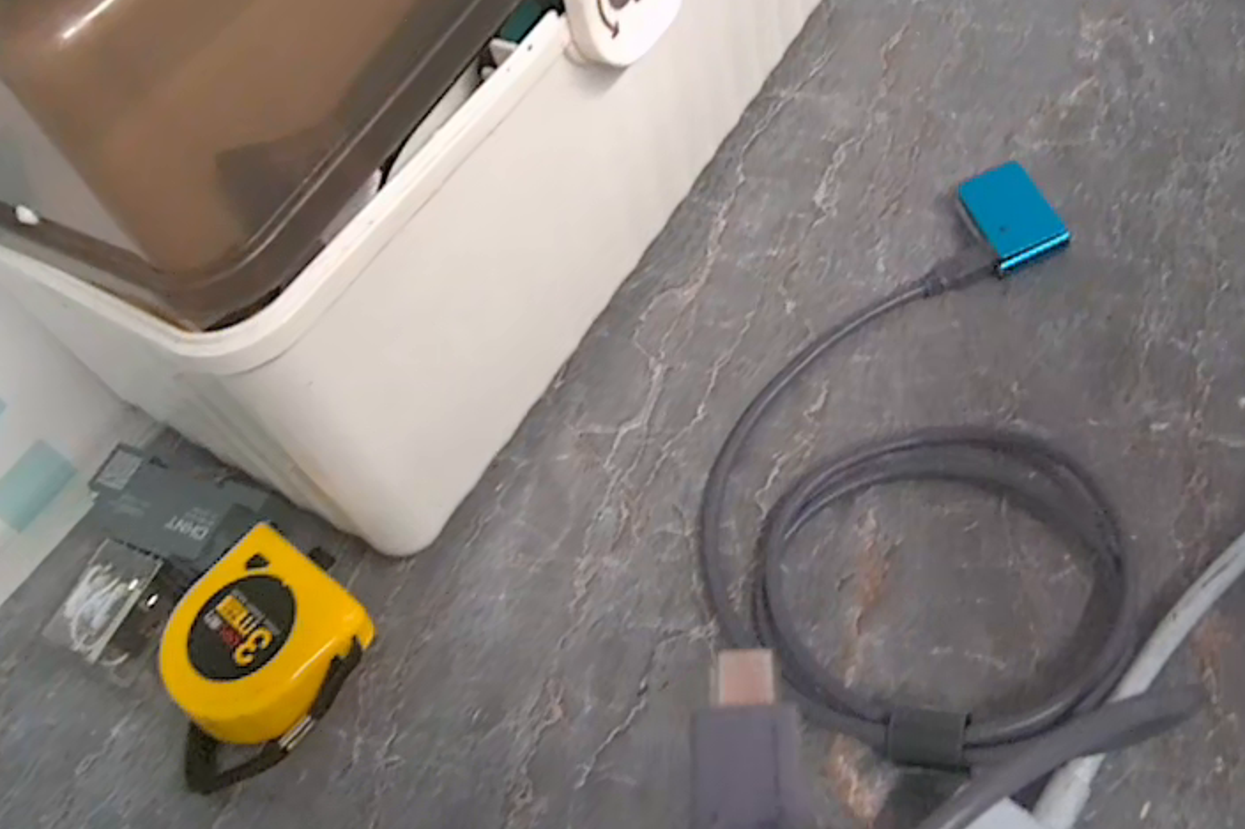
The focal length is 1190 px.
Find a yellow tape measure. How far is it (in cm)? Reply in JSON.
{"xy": [259, 637], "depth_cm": 37.4}
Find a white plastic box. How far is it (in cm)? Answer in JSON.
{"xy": [365, 395], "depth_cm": 34.8}
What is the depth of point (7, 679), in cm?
40.9
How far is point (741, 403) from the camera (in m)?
0.43
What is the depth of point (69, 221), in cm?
30.8
